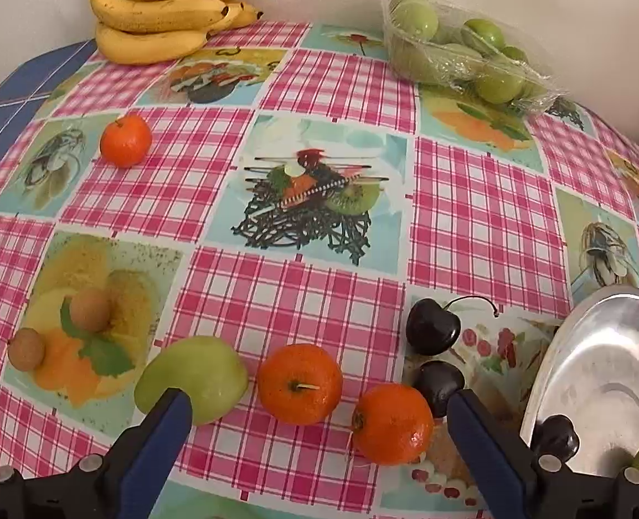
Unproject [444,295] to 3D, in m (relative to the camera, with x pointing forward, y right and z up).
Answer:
(0.183, 0.071, -0.019)

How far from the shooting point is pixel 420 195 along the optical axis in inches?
8.48

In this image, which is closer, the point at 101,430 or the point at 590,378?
the point at 101,430

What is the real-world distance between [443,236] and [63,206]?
0.27 metres

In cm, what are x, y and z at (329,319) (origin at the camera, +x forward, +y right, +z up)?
(17.4, 0.5, -3.1)

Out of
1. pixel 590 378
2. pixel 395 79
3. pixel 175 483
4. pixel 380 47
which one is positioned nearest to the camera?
pixel 175 483

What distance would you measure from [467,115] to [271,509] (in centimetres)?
31.9

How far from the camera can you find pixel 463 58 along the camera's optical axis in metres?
0.23

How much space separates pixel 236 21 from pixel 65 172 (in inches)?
9.89

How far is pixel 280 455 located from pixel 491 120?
0.31 meters

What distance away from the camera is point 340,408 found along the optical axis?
0.500ft

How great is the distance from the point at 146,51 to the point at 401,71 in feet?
0.86

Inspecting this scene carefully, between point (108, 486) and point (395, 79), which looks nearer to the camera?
point (108, 486)

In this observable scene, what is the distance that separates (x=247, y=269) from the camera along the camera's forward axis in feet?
0.61

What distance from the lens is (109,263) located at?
0.601ft

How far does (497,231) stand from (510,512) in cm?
18.6

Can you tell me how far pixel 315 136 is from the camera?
23.5cm

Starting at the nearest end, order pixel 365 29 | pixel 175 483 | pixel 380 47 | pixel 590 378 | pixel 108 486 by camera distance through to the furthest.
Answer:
pixel 108 486, pixel 175 483, pixel 590 378, pixel 380 47, pixel 365 29

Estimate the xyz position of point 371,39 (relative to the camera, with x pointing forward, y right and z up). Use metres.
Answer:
(0.329, 0.058, 0.255)

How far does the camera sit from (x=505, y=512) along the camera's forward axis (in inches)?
2.26

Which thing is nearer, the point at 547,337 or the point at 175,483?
the point at 175,483

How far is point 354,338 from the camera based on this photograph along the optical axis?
0.17 m

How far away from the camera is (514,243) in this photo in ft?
0.67
